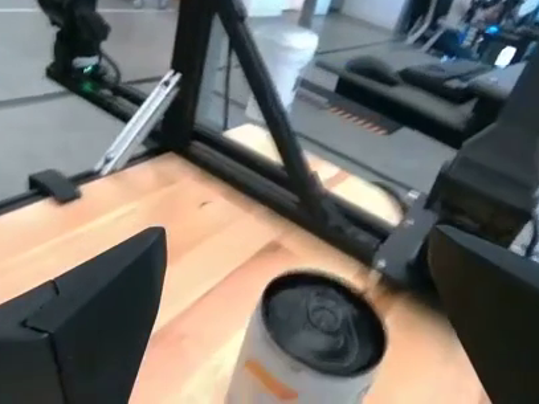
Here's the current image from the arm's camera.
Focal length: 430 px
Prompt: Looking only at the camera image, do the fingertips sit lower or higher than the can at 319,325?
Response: Higher.

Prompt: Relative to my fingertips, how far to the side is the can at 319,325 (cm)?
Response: Right by 1.2 centimetres.

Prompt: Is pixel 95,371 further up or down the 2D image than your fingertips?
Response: Down.

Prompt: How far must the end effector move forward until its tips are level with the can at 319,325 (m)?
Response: ~0.045 metres.

